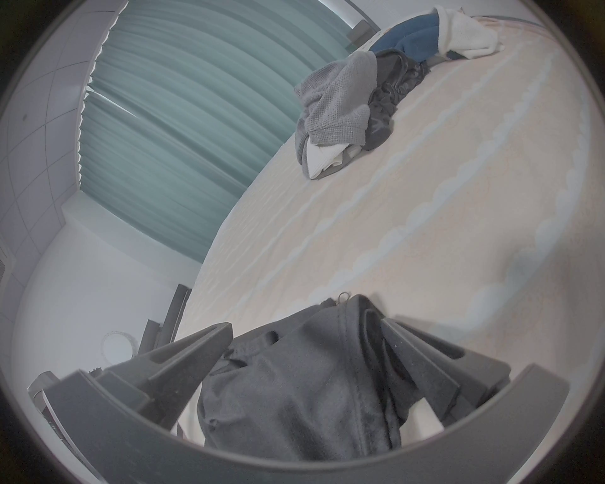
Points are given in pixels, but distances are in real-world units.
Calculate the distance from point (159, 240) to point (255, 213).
~251.0 centimeters.
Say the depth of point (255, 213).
~52.5 centimeters.
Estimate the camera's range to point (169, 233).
~194.0 centimeters.
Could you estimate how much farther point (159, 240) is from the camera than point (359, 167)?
~180.3 centimeters.
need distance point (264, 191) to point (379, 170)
~51.4 centimeters.
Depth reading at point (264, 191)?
~60.9 centimeters.
